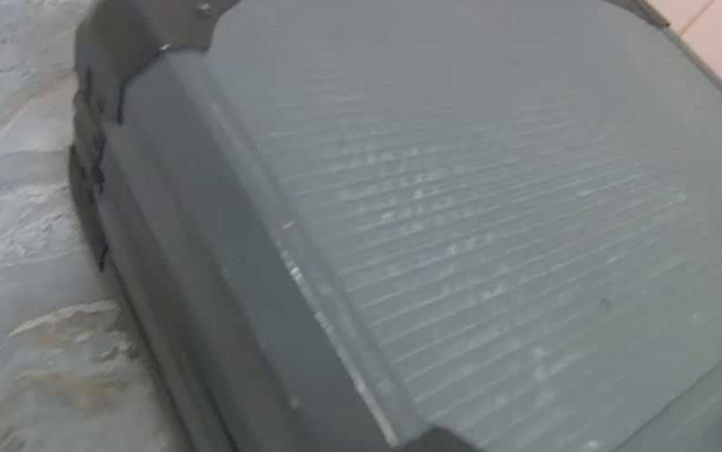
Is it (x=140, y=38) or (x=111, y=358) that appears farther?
(x=111, y=358)

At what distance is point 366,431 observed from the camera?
13.4 centimetres

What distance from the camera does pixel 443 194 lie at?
19.1 cm

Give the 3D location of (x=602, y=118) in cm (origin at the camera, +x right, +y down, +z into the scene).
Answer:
(10.3, -4.2, 26.2)

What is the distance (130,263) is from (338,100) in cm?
8.6

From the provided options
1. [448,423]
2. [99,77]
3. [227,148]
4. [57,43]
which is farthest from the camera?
[57,43]

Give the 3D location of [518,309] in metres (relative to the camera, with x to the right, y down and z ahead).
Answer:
(0.046, 0.023, 0.177)

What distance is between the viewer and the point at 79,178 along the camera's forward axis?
0.231m

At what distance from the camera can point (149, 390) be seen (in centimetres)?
22.8

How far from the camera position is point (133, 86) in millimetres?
180

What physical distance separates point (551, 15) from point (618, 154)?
8.3 cm

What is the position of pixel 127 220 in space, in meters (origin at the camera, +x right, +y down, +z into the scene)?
(-0.074, -0.001, 0.201)

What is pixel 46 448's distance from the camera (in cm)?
20.4

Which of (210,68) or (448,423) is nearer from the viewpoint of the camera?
(448,423)

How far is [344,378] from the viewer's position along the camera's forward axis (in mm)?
140

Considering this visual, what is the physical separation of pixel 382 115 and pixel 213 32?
56mm

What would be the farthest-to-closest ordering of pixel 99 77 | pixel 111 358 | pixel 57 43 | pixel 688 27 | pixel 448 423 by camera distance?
pixel 688 27, pixel 57 43, pixel 111 358, pixel 99 77, pixel 448 423

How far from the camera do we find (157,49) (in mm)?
179

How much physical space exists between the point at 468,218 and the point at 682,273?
9.1cm

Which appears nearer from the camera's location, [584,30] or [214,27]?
[214,27]

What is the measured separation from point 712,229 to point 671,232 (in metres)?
0.029

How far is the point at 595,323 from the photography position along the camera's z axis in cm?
18.7
